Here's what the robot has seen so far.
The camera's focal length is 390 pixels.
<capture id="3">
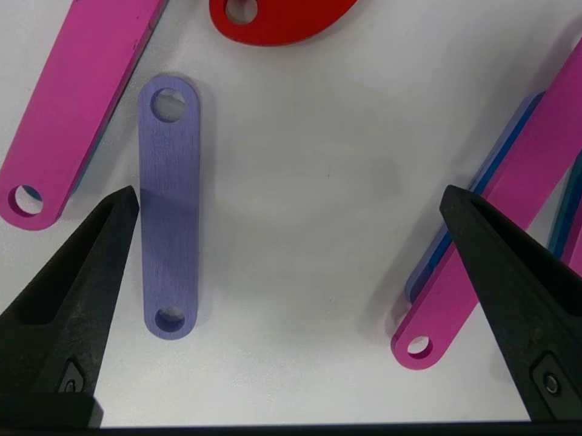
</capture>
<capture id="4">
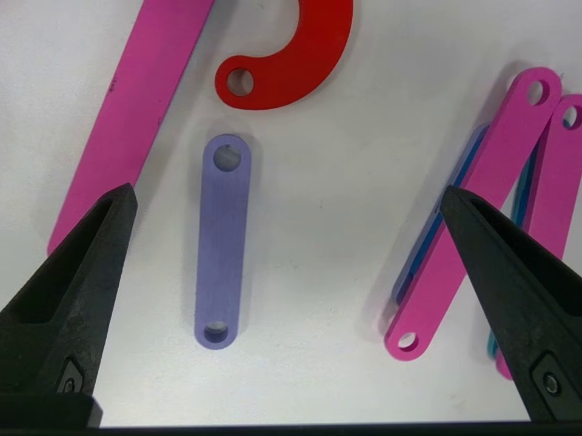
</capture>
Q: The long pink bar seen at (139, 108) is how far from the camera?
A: 12.7 centimetres
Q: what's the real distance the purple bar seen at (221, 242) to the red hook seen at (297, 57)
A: 7.4 centimetres
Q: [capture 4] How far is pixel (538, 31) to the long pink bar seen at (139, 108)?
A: 16.0 centimetres
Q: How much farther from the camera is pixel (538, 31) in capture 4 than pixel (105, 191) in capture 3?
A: 4.0 centimetres
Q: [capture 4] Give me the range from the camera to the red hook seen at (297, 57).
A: 13.8 centimetres
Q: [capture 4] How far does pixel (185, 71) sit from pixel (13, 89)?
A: 6.0 centimetres
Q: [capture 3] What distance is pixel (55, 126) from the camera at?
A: 10.5 centimetres
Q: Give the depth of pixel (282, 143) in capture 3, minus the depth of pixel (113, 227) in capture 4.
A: 3.2 centimetres
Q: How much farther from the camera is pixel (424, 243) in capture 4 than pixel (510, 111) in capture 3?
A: 3.2 centimetres
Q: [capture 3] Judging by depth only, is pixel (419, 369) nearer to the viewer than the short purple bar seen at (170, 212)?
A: no
